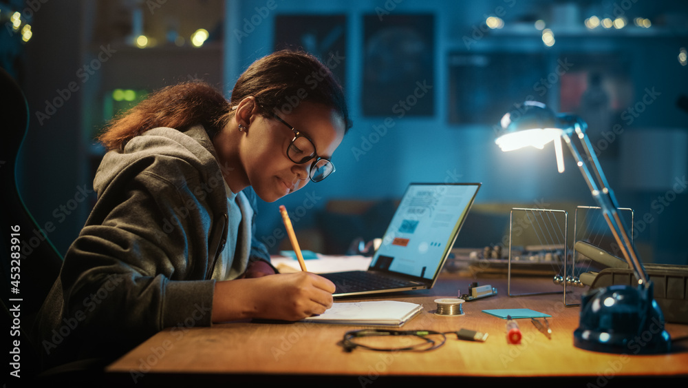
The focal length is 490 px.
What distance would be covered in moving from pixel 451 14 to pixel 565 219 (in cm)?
287

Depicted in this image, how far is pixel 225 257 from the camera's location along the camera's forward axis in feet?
3.95

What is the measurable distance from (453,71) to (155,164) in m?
2.99

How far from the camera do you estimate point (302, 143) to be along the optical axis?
107 cm

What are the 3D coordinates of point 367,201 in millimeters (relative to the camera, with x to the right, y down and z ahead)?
(160, 51, 3340)

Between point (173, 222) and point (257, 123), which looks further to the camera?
point (257, 123)

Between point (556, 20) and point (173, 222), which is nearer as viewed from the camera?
point (173, 222)

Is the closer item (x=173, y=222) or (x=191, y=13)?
(x=173, y=222)

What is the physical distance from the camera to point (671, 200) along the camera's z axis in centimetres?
349

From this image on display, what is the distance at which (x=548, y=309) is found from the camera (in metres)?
0.97

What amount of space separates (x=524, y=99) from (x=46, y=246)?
126 inches

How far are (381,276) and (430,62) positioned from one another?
8.51 ft

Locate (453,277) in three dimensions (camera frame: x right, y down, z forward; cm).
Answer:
(31, 23, 139)

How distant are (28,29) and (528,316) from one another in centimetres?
334

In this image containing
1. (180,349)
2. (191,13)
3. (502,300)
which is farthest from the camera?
(191,13)

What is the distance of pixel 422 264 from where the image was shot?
3.97ft

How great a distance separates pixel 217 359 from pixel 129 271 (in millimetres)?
252

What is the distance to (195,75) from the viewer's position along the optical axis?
3158 mm

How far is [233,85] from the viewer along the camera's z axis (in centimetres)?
127

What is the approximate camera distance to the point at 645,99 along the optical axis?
11.7 ft

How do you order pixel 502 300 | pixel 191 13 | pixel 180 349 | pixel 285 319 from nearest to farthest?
1. pixel 180 349
2. pixel 285 319
3. pixel 502 300
4. pixel 191 13

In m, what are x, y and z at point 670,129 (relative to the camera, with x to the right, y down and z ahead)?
(2.34, -0.46, 3.55)

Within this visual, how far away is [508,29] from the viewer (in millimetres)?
3383
